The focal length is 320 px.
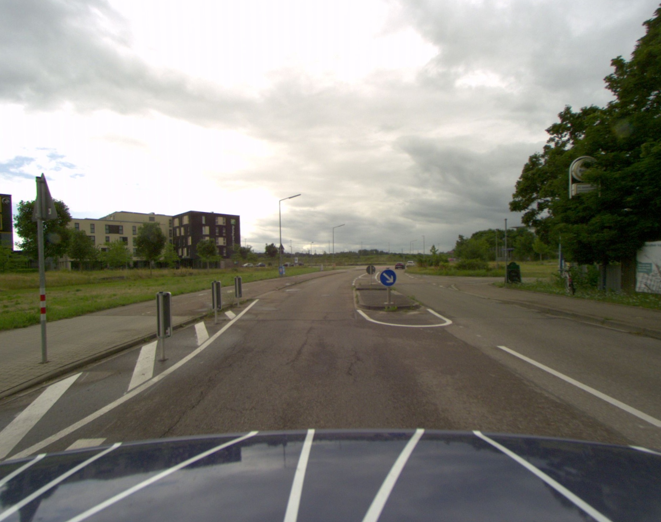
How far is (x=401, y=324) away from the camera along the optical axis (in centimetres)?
893

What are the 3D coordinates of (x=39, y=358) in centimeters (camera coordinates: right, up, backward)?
(-524, -176, -544)

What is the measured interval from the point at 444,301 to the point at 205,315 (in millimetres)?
9660

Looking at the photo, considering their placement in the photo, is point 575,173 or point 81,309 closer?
point 81,309

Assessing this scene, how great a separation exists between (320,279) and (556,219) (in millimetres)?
22118

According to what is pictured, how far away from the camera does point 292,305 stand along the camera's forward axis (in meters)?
12.7

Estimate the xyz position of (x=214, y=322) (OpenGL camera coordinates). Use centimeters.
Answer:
(-348, -183, -936)

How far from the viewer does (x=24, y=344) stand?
21.3 feet

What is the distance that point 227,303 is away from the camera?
11.6 metres

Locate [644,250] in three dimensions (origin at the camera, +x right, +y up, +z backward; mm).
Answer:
(10341, 346, -11368)

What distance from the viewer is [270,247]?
228 feet

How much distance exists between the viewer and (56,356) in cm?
559

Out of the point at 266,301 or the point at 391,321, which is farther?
the point at 266,301

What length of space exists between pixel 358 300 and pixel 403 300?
1815mm

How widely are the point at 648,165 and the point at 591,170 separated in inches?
84.0

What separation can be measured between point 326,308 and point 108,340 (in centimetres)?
697

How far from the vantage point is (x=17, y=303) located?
526 inches

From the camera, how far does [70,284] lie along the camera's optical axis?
83.9 feet

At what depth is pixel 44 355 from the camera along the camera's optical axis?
5.68 m

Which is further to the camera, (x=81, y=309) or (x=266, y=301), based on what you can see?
(x=266, y=301)

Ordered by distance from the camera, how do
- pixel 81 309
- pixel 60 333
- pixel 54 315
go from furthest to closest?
pixel 81 309, pixel 54 315, pixel 60 333

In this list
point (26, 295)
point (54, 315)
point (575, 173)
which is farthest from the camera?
point (26, 295)

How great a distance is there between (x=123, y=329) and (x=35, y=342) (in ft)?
5.65
